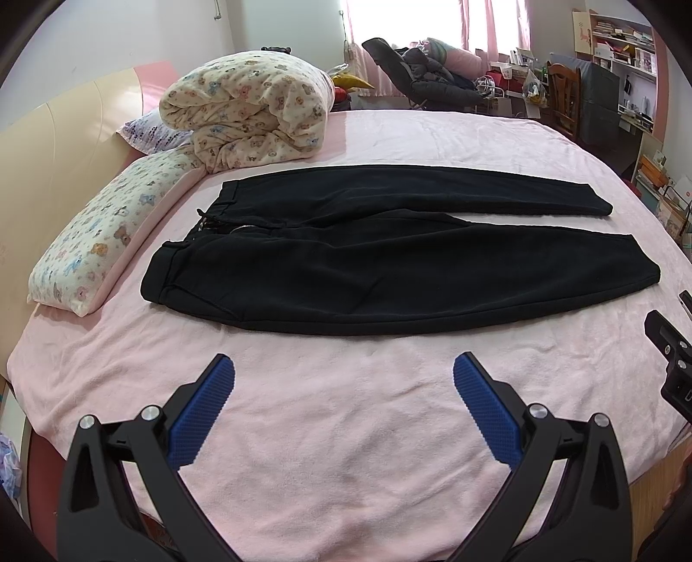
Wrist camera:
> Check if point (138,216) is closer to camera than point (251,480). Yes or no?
no
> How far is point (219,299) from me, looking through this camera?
31.9 centimeters
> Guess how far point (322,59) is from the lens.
170.8 centimeters
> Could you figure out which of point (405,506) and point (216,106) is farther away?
point (216,106)
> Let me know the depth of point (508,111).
150.3 centimeters
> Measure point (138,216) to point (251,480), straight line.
56.6 centimeters
